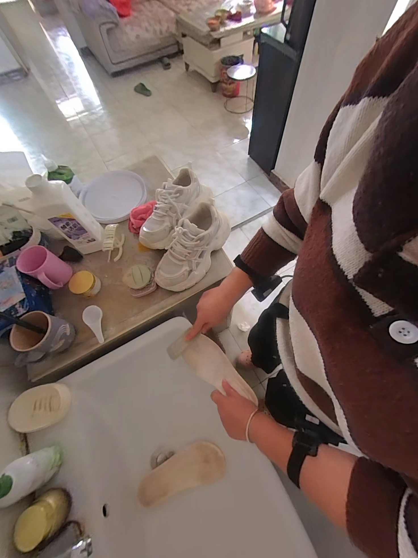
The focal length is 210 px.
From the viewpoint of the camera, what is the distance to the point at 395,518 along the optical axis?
0.221 metres

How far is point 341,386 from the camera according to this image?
7.81 inches

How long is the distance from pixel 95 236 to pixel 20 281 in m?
0.207

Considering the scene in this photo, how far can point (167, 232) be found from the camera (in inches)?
21.89

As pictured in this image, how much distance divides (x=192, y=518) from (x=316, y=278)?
24.60 inches

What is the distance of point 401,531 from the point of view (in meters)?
0.204

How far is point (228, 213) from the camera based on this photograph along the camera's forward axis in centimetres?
164.5

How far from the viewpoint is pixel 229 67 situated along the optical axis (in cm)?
198.2

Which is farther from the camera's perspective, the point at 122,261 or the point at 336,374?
the point at 122,261

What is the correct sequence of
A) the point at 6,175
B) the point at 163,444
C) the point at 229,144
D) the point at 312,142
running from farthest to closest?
the point at 229,144 → the point at 312,142 → the point at 6,175 → the point at 163,444

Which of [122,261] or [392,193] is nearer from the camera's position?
[392,193]

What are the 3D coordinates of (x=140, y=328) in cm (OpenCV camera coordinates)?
(-18.3, 13.1, 55.4)

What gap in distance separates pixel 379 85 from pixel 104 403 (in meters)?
0.719

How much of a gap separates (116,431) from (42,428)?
0.161 metres

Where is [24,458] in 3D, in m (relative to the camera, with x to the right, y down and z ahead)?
(-0.349, 0.339, 0.396)

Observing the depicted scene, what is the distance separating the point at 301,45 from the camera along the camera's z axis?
102.7 centimetres

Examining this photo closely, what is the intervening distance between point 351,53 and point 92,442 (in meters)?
1.755

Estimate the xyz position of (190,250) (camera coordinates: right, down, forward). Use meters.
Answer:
(-0.047, -0.072, 0.532)

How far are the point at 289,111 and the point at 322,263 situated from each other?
1456 millimetres

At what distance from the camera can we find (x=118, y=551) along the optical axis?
0.420 m

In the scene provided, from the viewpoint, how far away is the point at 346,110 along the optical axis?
0.645 feet

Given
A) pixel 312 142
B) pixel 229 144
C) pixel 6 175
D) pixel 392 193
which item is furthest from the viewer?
pixel 229 144

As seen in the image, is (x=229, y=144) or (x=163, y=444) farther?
(x=229, y=144)
